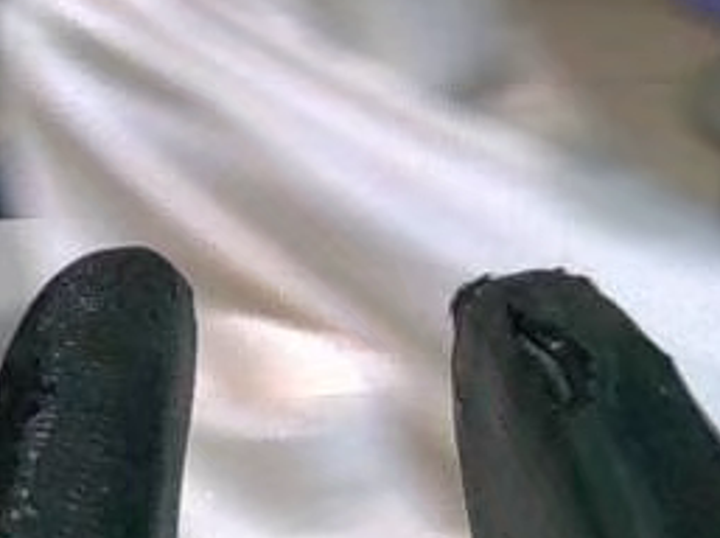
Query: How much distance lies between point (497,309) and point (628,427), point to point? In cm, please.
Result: around 1.9cm
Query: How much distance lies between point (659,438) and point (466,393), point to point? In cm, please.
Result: around 2.5cm
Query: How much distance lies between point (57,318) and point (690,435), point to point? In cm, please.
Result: around 4.2cm
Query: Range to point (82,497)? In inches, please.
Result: around 2.5in
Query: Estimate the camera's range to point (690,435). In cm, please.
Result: around 7.2cm
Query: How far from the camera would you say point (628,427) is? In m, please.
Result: around 0.072m
